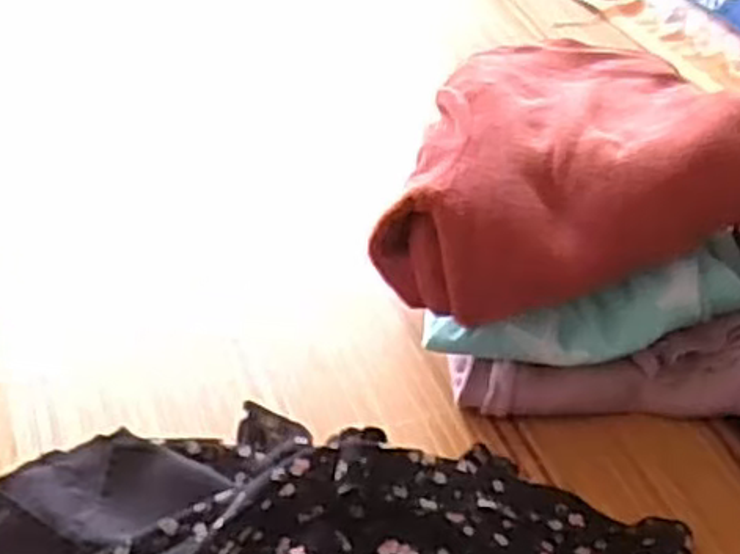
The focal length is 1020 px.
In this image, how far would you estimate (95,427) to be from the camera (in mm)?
759

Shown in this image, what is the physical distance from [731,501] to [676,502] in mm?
42

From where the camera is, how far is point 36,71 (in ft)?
4.24

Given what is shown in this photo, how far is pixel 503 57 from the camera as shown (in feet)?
2.83

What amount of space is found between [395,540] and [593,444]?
0.19m

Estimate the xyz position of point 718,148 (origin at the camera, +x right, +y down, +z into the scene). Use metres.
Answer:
(0.226, -0.083, 0.639)

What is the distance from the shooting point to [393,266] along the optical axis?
0.69 meters

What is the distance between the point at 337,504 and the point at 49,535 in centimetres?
18.7

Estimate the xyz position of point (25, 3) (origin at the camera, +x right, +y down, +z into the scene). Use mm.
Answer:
(-414, -332, 1385)

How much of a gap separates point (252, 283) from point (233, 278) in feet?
0.06

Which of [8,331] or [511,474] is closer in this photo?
[511,474]

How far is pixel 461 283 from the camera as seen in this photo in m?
0.66

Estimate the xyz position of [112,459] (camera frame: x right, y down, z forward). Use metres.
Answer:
(-0.173, 0.128, 0.728)

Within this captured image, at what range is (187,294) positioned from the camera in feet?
2.97

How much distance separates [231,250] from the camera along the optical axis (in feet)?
3.20

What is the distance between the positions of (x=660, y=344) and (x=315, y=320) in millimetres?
293

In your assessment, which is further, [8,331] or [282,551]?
[8,331]

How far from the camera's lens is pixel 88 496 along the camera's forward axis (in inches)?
27.55

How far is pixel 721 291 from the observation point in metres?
0.68

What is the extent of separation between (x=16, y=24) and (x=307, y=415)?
814mm
